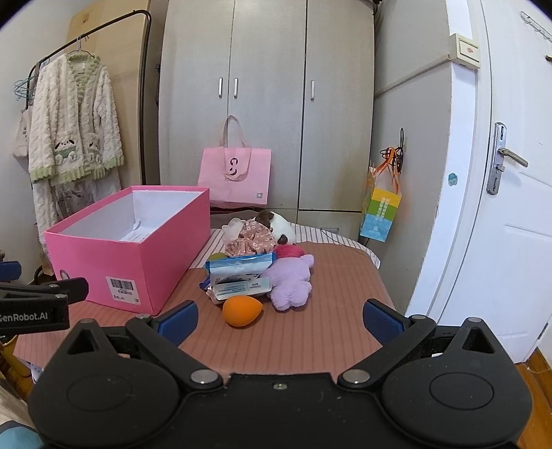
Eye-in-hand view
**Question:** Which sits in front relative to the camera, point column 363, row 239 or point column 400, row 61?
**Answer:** point column 400, row 61

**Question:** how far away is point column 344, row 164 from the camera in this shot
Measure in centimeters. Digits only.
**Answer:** 118.8

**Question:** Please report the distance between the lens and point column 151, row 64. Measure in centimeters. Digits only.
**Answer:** 104.8

